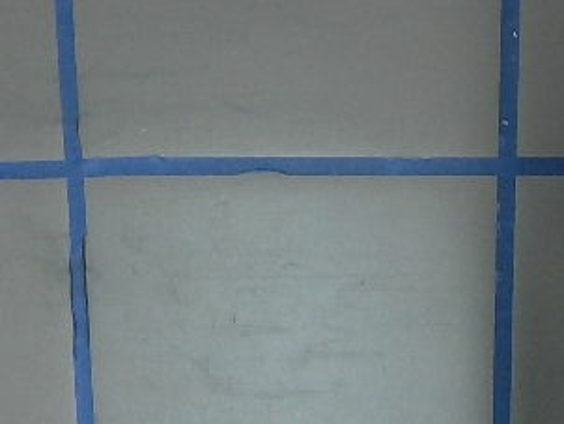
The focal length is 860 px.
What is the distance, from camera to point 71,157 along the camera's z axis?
50.4 cm

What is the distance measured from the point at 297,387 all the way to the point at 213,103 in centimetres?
16.5

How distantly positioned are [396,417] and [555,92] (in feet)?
0.655

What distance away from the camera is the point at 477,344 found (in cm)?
46.8

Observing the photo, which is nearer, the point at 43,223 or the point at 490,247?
the point at 490,247

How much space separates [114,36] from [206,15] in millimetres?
52

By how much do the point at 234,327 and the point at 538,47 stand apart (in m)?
0.227

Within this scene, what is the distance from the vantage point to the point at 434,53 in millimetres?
459

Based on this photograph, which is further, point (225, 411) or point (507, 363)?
point (225, 411)

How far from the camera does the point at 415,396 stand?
0.477m

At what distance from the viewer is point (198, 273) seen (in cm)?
49.5

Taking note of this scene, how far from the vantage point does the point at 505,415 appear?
1.534ft

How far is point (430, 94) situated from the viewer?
0.461m

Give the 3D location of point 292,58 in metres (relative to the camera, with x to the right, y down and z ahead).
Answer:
(0.006, -0.082, 0.475)

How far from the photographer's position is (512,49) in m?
0.451

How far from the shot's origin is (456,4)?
45.5cm

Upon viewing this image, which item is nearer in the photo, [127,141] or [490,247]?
[490,247]

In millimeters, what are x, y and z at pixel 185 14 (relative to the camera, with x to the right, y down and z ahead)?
(-51, -106, 484)

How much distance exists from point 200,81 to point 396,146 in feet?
0.370

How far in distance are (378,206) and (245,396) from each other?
0.439ft

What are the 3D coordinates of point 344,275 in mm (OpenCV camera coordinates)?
(35, 35, 479)
